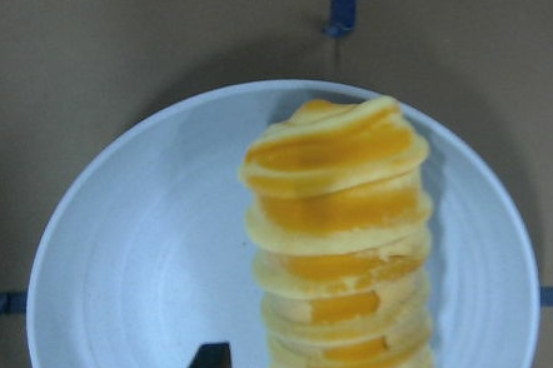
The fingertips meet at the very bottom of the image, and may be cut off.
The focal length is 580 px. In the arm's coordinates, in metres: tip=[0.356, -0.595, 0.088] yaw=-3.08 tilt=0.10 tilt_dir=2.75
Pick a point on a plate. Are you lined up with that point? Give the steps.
Plate: at (140, 273)
Going straight down, the gripper lands at: (385, 289)
Error right in the picture: about -0.096 m
Error up in the picture: about -0.007 m (measured in the arm's xy plane; from this camera angle, the point appears above the landing spot)
Picture right, in the arm's axes = (cos(yaw), sin(yaw)) = (cos(-3.08), sin(-3.08)) = (-0.998, -0.062)
Picture up, in the arm's axes = (-sin(yaw), cos(yaw)) = (0.062, -0.998)
Move = error right * picture right + error up * picture up = -0.096 * (-0.998, -0.062) + (-0.007) * (0.062, -0.998) = (0.095, 0.013) m
Goal = tip + move = (0.356, -0.595) + (0.095, 0.013) = (0.451, -0.582) m
Distance to move = sqrt(0.095^2 + 0.013^2) = 0.096 m
Lined up (within 0.02 m)? 0.096 >= 0.02, so no
